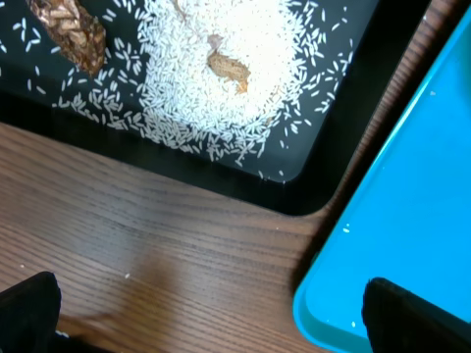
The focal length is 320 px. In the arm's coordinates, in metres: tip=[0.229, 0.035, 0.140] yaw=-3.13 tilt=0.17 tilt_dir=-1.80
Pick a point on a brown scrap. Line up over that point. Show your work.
Brown scrap: pixel (76, 30)
Where the gripper would land: (204, 178)
Error right in the picture ≈ -0.074 m
Error up in the picture ≈ 0.088 m
Picture right, in the arm's axes = (cos(yaw), sin(yaw)) = (cos(-3.13), sin(-3.13)) = (-1.000, -0.012)
Picture up, in the arm's axes = (-sin(yaw), cos(yaw)) = (0.012, -1.000)
Move = error right × picture right + error up × picture up = -0.074 × (-1.000, -0.012) + 0.088 × (0.012, -1.000) = (0.075, -0.087) m
New position = tip + move = (0.229, 0.035) + (0.075, -0.087) = (0.304, -0.052) m
Distance to move = √(0.075² + (-0.087)²) = 0.115 m
Lined up already (within 0.02 m)? 0.115 ≥ 0.02, so no
